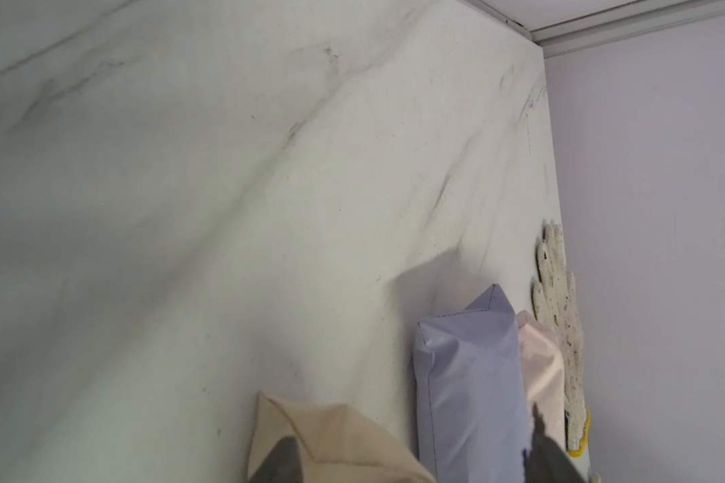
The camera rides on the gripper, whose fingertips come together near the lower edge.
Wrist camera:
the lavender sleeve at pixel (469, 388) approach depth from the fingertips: 3 inches
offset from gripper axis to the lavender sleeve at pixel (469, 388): right by 1 inch / down by 3 inches
